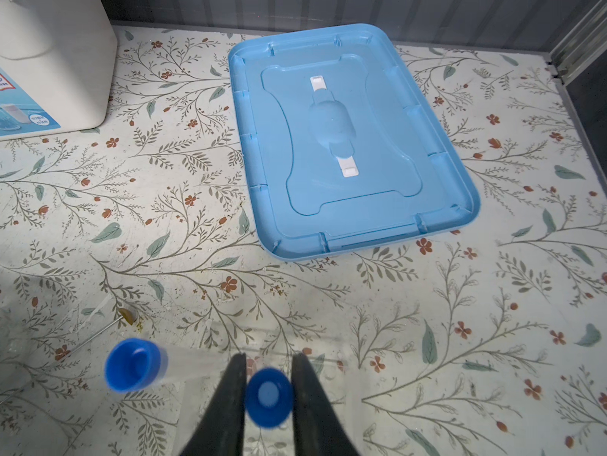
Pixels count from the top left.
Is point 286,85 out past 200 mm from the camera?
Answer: yep
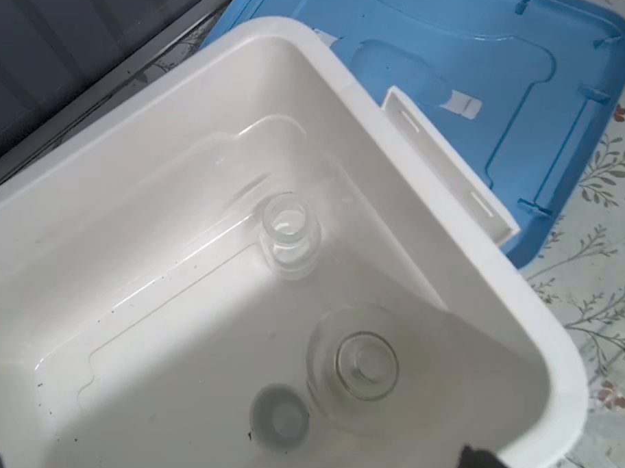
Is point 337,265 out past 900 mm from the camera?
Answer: nope
